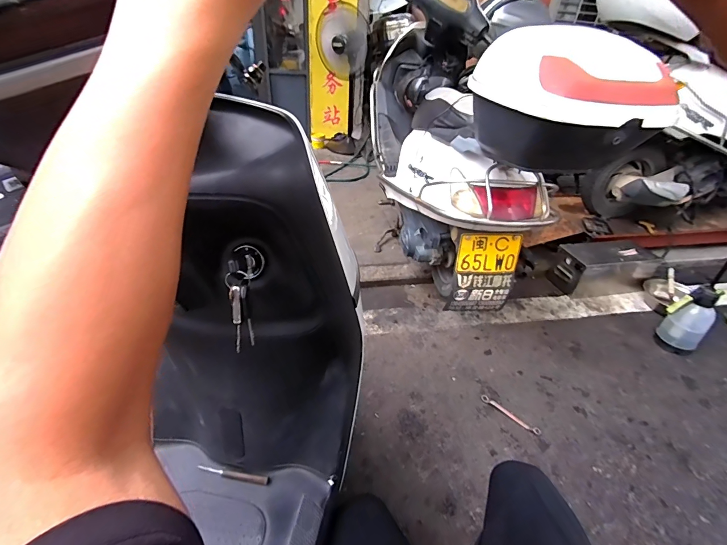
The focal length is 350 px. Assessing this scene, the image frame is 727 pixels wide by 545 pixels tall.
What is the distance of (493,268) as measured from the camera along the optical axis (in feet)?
3.883

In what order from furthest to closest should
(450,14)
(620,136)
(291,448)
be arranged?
(450,14) → (620,136) → (291,448)

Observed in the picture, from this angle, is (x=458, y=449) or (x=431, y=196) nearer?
(x=458, y=449)

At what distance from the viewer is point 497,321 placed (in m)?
1.442

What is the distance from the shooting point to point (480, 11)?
1437mm

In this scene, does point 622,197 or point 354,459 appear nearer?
point 354,459

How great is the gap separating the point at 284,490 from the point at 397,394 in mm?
593

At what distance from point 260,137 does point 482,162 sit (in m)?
0.876

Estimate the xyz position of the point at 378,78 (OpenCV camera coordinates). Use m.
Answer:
(0.082, -1.060, 1.920)

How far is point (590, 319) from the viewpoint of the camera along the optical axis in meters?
1.488

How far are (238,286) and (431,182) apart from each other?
36.47 inches

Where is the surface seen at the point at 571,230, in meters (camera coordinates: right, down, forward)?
(1.026, -0.206, 1.741)

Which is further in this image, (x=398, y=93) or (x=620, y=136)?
(x=398, y=93)

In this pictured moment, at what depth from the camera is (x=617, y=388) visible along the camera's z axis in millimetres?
1196

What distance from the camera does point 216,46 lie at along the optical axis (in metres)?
0.196

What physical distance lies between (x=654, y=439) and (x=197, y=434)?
124.6 centimetres

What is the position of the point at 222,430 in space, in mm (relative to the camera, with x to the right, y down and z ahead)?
(-234, 262, 586)

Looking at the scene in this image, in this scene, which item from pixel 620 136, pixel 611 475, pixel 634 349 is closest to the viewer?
pixel 620 136

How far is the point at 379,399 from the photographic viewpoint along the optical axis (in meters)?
1.113

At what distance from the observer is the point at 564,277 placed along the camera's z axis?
160.6 centimetres

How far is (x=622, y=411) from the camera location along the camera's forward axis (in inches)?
43.92

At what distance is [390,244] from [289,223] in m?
1.477

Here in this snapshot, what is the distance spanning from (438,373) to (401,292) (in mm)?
455
